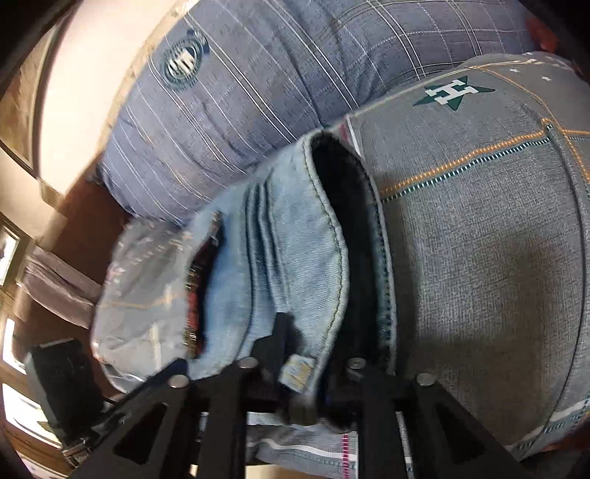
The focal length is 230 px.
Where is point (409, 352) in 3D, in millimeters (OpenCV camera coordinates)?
(73, 63, 126)

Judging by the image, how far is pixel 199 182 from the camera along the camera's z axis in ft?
1.743

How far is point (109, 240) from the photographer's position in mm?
642

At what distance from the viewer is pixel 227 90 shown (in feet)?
1.181

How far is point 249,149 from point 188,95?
0.207 metres

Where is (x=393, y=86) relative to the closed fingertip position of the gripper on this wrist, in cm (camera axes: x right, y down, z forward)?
(17.5, -35.1, 17.4)

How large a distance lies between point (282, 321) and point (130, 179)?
75.2 centimetres

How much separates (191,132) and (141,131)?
7.43 inches

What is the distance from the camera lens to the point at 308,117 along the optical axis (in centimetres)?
38.7

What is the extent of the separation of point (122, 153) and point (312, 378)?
2.594 feet

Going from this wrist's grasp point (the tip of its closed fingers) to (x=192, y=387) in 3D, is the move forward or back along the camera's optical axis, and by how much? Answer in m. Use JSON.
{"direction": "back", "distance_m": 0.064}

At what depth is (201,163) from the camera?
0.489m

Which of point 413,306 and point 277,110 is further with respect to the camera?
point 277,110

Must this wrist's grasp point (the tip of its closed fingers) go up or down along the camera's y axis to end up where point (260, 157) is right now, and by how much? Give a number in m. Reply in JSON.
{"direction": "up", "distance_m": 0.257}

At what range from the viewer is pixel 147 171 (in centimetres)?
52.8

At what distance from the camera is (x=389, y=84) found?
302 millimetres

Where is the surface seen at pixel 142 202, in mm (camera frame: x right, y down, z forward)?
(-519, -183, 611)

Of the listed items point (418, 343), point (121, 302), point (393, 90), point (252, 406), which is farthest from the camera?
point (121, 302)

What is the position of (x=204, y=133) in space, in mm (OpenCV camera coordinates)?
(-215, -284, 434)

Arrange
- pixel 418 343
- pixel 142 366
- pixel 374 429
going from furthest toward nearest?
pixel 142 366, pixel 418 343, pixel 374 429

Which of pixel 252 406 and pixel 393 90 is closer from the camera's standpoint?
pixel 252 406

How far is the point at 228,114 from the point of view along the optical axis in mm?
398

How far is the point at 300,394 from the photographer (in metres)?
0.078

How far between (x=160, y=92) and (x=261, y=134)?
30.3 centimetres

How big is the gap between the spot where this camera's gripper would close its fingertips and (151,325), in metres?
0.502

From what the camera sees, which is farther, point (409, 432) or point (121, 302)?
point (121, 302)

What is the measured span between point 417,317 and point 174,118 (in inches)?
23.68
